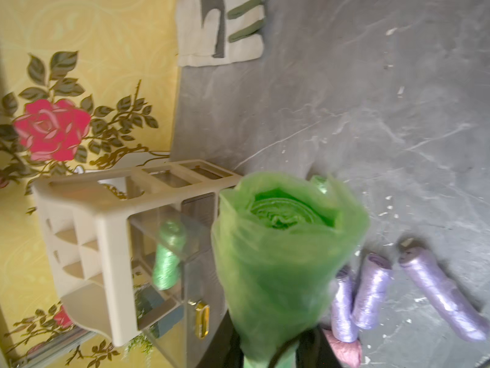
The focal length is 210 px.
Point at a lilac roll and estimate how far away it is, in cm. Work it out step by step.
Pixel: (451, 304)
Edges: (433, 305), (456, 286)
Span in the image = √((456 − 433)² + (305 − 286)²) = 30 px
Physical span ≈ 3.4 cm
Distance from the camera = focal length × physical span ÷ span in the image = 210 × 3.4 ÷ 30 = 23.8 cm
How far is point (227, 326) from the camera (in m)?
0.07
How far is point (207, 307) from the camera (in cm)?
25.0
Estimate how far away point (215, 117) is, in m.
0.46
